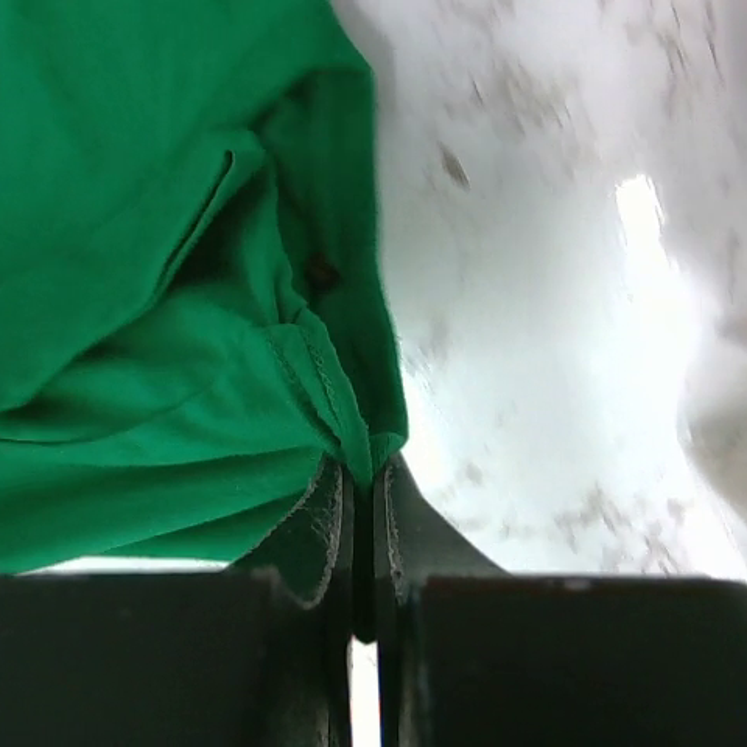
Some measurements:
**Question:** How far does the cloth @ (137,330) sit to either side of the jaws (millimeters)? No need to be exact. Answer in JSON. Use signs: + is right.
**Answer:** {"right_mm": -82}

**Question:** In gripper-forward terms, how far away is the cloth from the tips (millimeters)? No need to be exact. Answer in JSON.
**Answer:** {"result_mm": 72}

